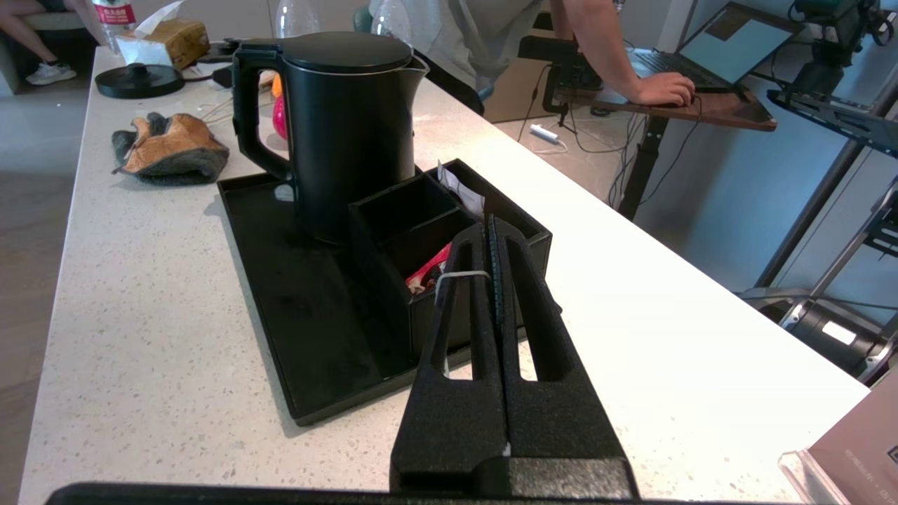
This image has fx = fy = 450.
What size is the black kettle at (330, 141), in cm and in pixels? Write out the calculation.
Physical size ≈ 21.0 cm
Opposite edges: (330, 31), (330, 242)
Size in the image = 242 - 31 = 211 px
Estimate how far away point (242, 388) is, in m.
0.348
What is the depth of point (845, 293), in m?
1.044
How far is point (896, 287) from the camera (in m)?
0.964
